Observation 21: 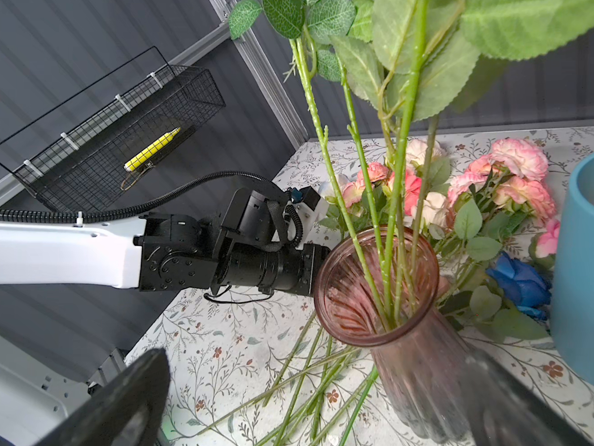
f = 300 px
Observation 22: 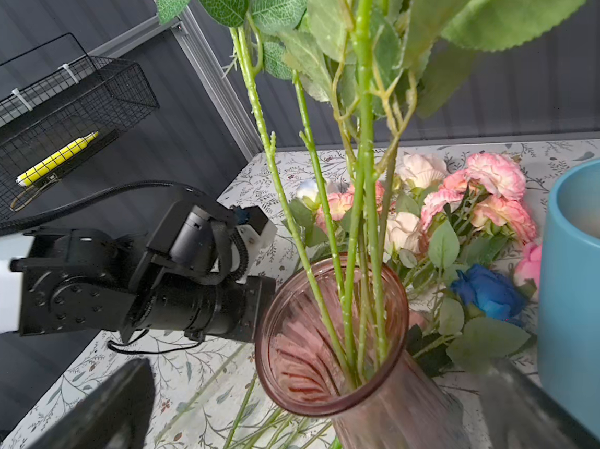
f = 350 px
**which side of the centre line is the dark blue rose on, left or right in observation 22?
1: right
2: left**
1

